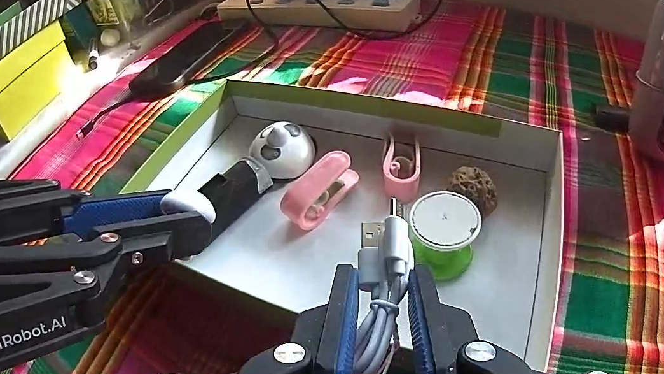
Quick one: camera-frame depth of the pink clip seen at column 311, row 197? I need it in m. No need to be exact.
about 0.21 meters
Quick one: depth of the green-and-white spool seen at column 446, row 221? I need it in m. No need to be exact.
about 0.18 meters
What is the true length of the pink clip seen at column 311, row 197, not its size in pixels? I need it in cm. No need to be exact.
about 5 centimeters
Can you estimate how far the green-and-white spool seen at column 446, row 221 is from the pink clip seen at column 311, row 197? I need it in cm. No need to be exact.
about 7 centimeters
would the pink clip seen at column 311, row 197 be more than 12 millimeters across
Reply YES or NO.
YES
